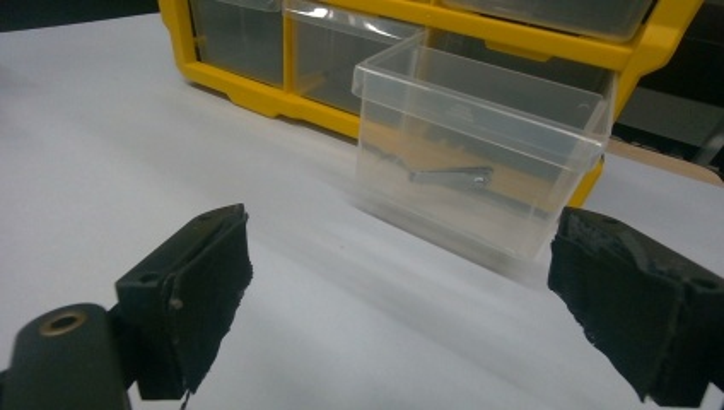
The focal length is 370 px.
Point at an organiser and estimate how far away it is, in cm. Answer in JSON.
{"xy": [484, 139], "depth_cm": 17.0}
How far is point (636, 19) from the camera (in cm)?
19.8
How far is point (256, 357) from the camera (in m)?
0.17
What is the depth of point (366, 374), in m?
0.17
